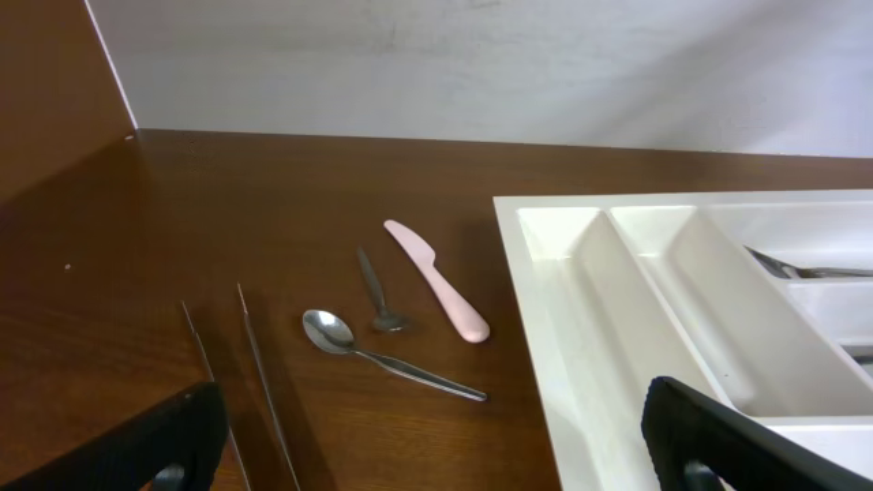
Which edge of the spoon at column 329, row 333, right or left as the camera sees it, should a person grab to hold it at the end nearest the gripper?
a) left
b) right
Answer: b
Name the side of the spoon at column 329, row 333 where the thin metal utensil at column 193, row 328 is, left or right.
a) right
b) left
Answer: b
If the camera pans left, does the thin metal utensil at column 193, row 328 leave the frame earlier or later than whatever is at the centre right now?
a) later
b) earlier
Answer: a
